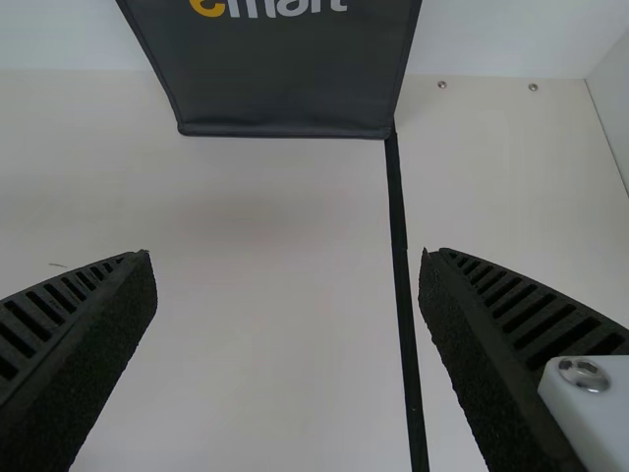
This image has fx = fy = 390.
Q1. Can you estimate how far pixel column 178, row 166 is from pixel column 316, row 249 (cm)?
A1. Roughly 21.6 cm

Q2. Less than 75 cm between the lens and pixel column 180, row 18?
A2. Yes

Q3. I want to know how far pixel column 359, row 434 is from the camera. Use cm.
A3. Roughly 38.2 cm

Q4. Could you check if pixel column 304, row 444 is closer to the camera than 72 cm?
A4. Yes

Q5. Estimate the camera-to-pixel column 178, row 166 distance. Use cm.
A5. Roughly 50.7 cm

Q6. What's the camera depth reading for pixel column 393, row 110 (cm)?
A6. Roughly 49.5 cm

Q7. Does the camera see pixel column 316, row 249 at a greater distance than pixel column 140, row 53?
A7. No

